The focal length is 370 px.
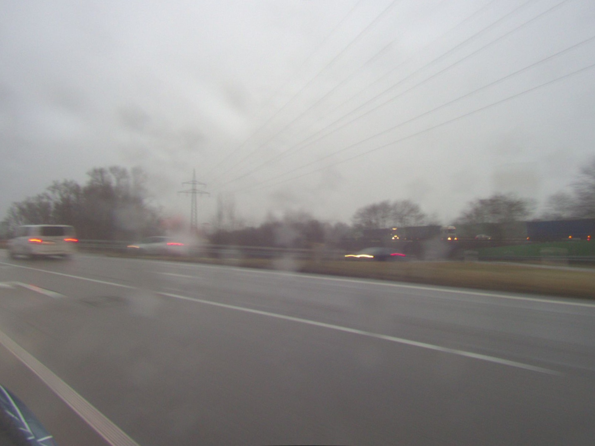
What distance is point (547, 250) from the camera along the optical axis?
32.6m

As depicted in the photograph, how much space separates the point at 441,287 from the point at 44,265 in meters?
18.1

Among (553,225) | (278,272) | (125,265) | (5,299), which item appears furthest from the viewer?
(553,225)

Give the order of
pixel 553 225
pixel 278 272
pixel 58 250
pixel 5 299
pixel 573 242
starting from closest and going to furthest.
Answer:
pixel 5 299, pixel 278 272, pixel 58 250, pixel 573 242, pixel 553 225

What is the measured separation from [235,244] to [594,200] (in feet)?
104

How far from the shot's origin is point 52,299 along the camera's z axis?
1868 centimetres

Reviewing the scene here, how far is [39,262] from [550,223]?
247 feet

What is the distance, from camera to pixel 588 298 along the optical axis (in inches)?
282

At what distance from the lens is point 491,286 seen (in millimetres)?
8647

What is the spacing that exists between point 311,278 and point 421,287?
133 inches

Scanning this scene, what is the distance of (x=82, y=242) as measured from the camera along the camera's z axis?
19894 millimetres

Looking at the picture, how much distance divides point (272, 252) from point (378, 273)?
24749mm

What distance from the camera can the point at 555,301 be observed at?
7.28 m

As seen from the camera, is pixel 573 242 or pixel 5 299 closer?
pixel 5 299

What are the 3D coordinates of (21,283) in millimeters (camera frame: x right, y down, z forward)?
(-8347, 1781, 11525)

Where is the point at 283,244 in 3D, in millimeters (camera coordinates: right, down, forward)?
(-1331, 2093, 37669)

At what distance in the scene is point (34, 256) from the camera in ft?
62.4

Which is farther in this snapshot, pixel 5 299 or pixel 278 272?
pixel 278 272

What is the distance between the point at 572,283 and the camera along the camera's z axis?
27.5ft

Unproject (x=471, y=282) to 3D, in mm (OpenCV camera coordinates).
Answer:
(4351, 1439, 9125)

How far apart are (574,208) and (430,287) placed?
2991 centimetres

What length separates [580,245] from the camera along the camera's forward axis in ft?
89.0

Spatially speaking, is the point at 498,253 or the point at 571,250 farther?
the point at 498,253
